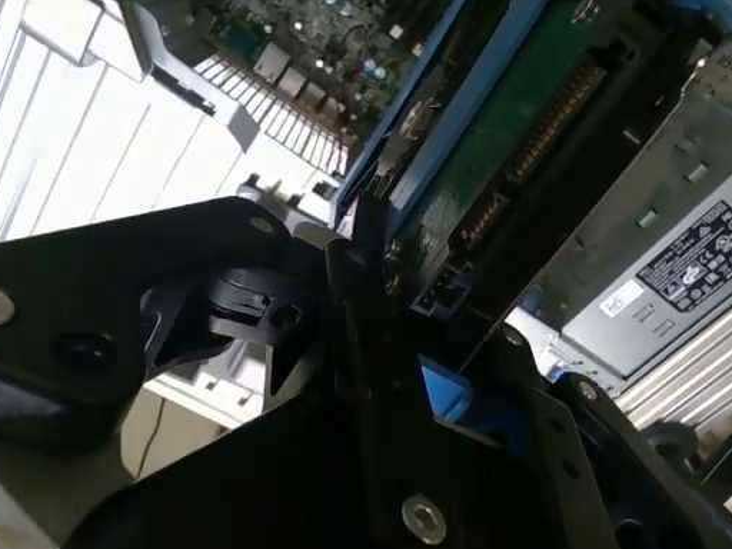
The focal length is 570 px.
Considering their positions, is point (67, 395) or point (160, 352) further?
point (160, 352)

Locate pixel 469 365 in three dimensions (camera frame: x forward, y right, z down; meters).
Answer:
(0.125, 0.023, 0.020)

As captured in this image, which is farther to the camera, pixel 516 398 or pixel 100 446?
pixel 516 398

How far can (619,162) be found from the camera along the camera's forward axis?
0.10 metres

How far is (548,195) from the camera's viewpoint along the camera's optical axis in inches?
4.33

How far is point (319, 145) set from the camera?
1.214 feet

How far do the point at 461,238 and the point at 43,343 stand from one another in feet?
0.26

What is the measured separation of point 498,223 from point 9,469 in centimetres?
8.9

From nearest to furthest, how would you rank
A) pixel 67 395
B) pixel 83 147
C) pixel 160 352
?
pixel 67 395 → pixel 160 352 → pixel 83 147

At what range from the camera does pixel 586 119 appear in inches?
4.09

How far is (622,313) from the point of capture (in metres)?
0.35

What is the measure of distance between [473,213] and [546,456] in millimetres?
52

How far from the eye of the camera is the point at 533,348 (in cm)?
36.5

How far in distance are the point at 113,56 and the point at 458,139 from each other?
0.22 m

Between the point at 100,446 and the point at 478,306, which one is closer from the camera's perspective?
the point at 100,446

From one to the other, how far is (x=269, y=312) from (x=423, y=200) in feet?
0.18

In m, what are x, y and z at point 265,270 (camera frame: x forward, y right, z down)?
(0.104, -0.018, -0.001)

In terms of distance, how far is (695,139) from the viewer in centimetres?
34.9

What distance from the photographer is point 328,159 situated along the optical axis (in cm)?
34.7

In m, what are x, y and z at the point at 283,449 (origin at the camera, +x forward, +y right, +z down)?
(0.077, -0.011, 0.024)

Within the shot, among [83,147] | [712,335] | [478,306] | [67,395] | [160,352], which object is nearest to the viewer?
[67,395]

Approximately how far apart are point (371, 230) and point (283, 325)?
0.04 m

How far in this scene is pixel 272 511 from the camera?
0.07 meters
